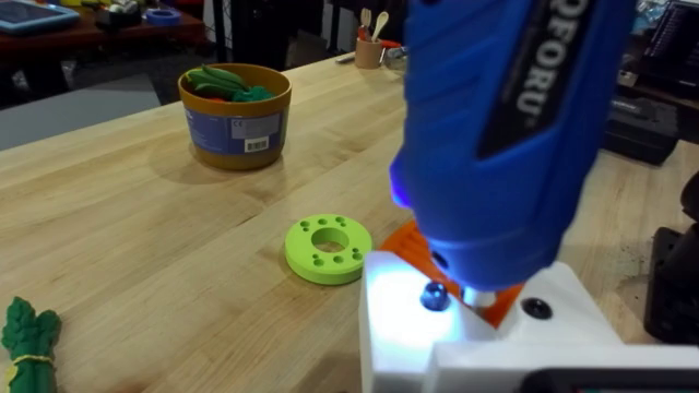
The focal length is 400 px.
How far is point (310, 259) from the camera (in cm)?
36.2
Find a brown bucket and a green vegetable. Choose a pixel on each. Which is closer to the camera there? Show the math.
Brown bucket: at (236, 115), depth ≈ 43.5 cm
Green vegetable: at (23, 341), depth ≈ 27.4 cm
Depths: 27.4 < 43.5
Closer to the camera: green vegetable
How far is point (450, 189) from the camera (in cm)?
7.9
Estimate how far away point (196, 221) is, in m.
0.411
